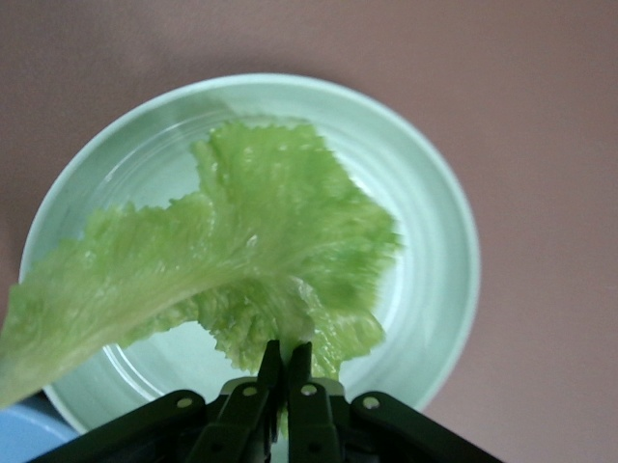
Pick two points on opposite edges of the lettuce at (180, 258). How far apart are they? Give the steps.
Physical size ≈ 14.6 cm
Edge pixels: (28, 272), (398, 239)
Size in the image = √((398 - 28)² + (272 - 239)²) = 371 px
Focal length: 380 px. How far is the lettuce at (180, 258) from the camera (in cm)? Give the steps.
Depth = focal length × physical size / size in the image = 380 × 14.6 / 371 = 15.0 cm
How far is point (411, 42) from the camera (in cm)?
17.3
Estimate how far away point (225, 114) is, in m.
0.145
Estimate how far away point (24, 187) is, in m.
0.157
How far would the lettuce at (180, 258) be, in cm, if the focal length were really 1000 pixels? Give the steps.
Depth = focal length × physical size / size in the image = 1000 × 14.6 / 371 = 39.4 cm
